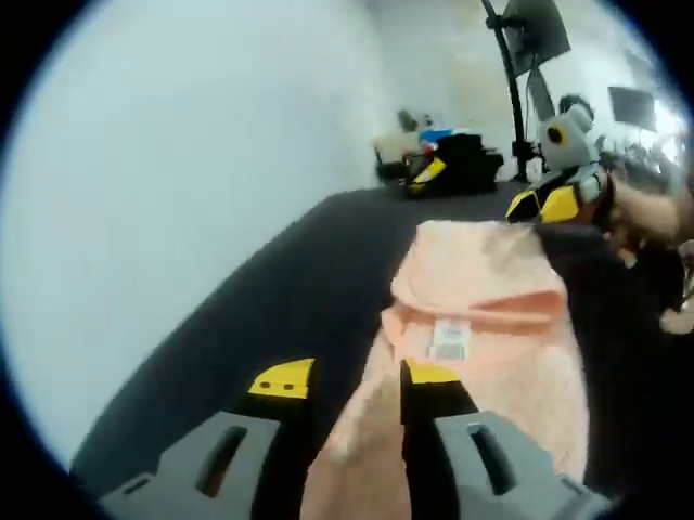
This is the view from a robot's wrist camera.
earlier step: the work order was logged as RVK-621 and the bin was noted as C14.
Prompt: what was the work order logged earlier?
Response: the work order was RVK-621.

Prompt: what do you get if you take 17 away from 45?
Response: 45 minus 17 is 28.

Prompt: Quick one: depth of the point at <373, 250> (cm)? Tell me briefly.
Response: About 34 cm from the camera.

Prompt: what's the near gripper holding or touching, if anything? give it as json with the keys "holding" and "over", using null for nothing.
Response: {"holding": null, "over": "pinkish cloth"}

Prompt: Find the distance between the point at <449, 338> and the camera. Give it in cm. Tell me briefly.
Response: 16 cm, roughly.

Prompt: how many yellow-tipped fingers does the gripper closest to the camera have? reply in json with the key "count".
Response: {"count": 2}

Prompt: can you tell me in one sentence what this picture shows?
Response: a wrist camera view of a gripper with yellow-tipped fingers over a pinkish folded cloth on a dark surface, with another yellow-tipped gripper and some equipment in the background.

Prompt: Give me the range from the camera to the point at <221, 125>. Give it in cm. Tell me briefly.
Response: Roughly 34 cm.

